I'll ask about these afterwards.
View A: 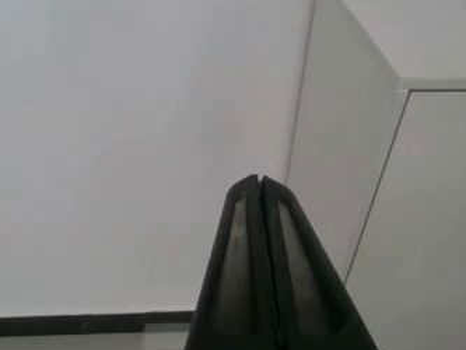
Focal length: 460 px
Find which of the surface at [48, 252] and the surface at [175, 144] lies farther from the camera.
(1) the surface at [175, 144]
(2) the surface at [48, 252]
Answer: 2
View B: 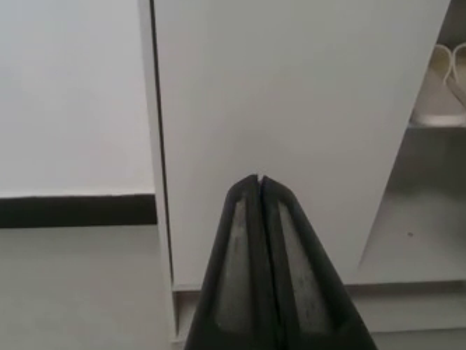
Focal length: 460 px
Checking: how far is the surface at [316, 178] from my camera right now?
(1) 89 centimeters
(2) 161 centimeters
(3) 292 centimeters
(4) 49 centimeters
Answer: 4
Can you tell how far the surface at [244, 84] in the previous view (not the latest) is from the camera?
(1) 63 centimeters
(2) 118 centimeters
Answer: 1
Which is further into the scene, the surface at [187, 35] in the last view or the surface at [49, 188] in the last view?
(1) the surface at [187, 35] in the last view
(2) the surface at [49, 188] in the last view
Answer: 2
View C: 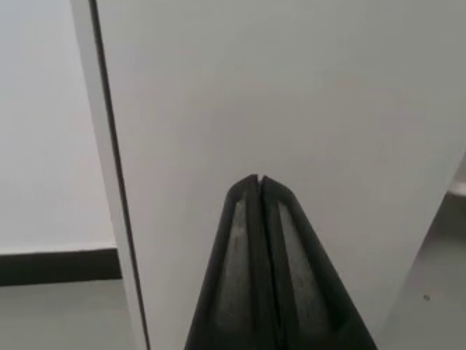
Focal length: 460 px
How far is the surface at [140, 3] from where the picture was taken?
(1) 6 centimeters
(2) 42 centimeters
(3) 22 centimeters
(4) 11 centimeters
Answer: 3
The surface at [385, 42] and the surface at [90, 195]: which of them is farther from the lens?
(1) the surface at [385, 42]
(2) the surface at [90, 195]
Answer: 2
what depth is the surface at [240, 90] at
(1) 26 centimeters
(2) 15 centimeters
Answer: 1
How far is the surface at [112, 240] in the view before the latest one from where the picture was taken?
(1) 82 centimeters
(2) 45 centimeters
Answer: 1
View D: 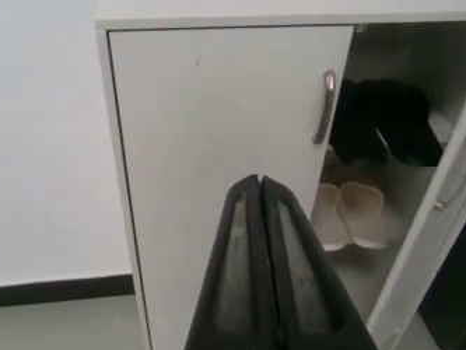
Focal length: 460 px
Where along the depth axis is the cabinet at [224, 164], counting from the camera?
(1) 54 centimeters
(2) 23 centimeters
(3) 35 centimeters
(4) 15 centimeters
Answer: 1
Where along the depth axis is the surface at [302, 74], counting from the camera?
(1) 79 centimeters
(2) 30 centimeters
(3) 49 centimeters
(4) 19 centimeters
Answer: 3
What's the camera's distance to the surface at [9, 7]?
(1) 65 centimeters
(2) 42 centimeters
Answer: 1
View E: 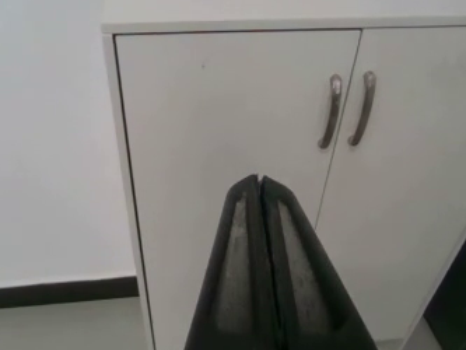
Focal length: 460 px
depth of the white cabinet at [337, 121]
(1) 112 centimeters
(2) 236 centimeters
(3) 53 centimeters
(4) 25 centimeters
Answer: 3
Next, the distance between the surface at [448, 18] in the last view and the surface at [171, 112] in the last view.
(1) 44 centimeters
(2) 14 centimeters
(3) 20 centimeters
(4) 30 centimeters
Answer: 4
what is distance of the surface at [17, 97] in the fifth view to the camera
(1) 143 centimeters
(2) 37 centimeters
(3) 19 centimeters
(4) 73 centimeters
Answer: 4
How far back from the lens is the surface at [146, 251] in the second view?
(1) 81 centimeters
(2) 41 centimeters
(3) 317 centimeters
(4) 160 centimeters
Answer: 1
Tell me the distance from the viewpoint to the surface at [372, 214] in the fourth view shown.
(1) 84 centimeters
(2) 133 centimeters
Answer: 1
